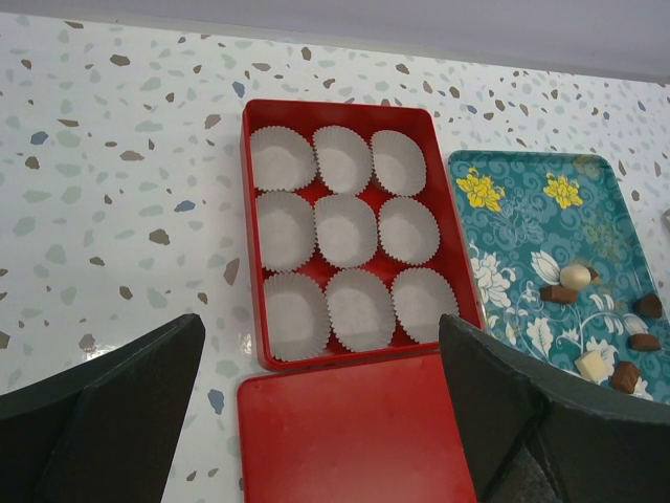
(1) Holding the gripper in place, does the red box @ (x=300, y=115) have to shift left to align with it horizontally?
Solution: no
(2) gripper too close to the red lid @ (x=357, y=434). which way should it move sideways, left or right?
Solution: left
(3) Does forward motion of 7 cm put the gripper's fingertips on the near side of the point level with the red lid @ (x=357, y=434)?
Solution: no
